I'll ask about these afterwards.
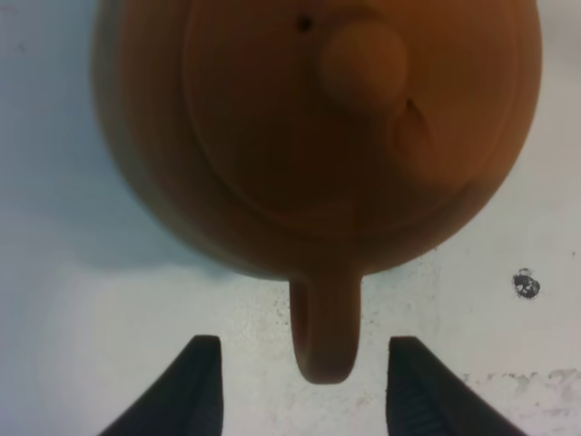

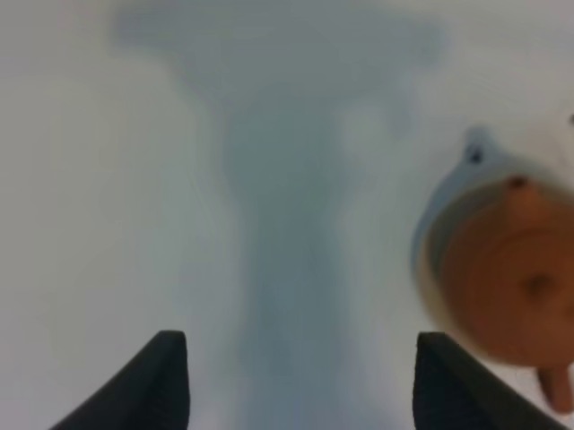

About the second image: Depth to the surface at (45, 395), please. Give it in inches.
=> 15.1 inches
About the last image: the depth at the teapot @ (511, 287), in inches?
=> 9.8 inches
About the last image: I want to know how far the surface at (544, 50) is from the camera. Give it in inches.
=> 11.9 inches
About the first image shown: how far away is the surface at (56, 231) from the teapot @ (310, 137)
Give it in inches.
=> 3.9 inches
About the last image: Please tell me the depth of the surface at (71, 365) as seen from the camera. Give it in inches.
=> 14.9 inches
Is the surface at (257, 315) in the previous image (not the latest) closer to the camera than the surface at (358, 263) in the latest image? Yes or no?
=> Yes
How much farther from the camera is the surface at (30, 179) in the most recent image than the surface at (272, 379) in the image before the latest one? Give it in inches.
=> 7.6 inches
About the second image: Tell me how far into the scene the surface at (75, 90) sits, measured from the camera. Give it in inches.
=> 14.0 inches
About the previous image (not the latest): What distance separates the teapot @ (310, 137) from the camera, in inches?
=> 3.4 inches
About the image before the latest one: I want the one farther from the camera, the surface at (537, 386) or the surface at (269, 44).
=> The surface at (537, 386)
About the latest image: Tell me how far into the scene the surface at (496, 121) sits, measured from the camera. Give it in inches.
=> 12.2 inches
